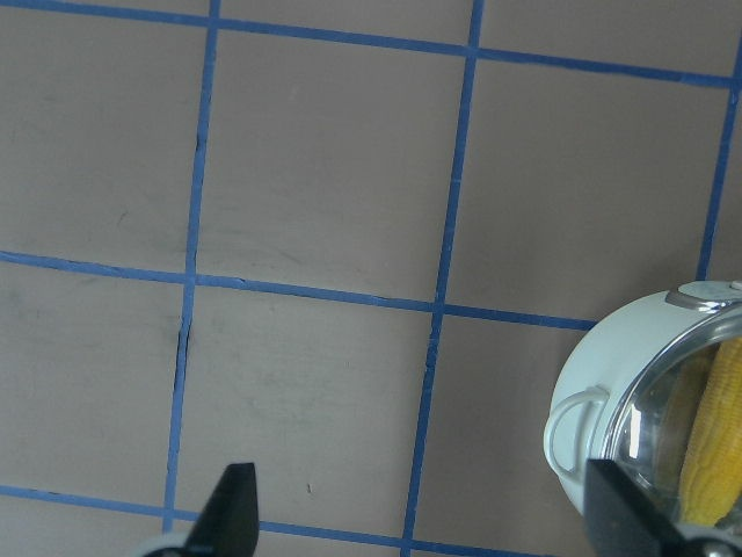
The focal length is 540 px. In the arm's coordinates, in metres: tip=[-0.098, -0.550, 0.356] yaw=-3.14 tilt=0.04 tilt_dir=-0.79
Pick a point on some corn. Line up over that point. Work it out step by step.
Corn: at (712, 467)
Spot straight below the gripper: (398, 312)
Error right in the image: about 0.251 m
Error up in the image: about -0.114 m
Image right, in the arm's axes = (cos(yaw), sin(yaw)) = (cos(-3.14), sin(-3.14)) = (-1.000, -0.002)
Image up, in the arm's axes = (-sin(yaw), cos(yaw)) = (0.002, -1.000)
Move = error right * image right + error up * image up = 0.251 * (-1.000, -0.002) + (-0.114) * (0.002, -1.000) = (-0.251, 0.113) m
Target = tip + move = (-0.098, -0.550) + (-0.251, 0.113) = (-0.349, -0.437) m
Length of the move = sqrt((-0.251)^2 + 0.113^2) = 0.275 m
Lined up before the move (within 0.02 m)? 0.275 >= 0.02, so no
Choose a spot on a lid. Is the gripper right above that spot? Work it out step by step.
Lid: at (674, 438)
Spot straight below the gripper: (398, 312)
Error right in the image: about 0.249 m
Error up in the image: about -0.111 m
Image right, in the arm's axes = (cos(yaw), sin(yaw)) = (cos(-3.14), sin(-3.14)) = (-1.000, -0.002)
Image up, in the arm's axes = (-sin(yaw), cos(yaw)) = (0.002, -1.000)
Move = error right * image right + error up * image up = 0.249 * (-1.000, -0.002) + (-0.111) * (0.002, -1.000) = (-0.249, 0.111) m
Target = tip + move = (-0.098, -0.550) + (-0.249, 0.111) = (-0.347, -0.439) m
Length of the move = sqrt((-0.249)^2 + 0.111^2) = 0.273 m
Lined up (within 0.02 m)? 0.273 >= 0.02, so no
